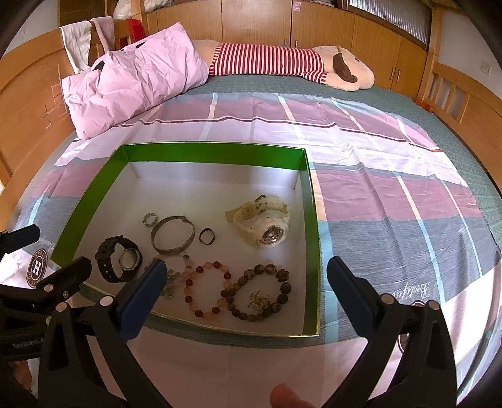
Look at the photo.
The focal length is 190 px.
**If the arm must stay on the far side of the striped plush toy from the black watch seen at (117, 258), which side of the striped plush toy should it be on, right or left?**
right

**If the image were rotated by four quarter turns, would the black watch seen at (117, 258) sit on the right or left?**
left

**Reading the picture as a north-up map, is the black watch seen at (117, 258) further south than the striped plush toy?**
yes

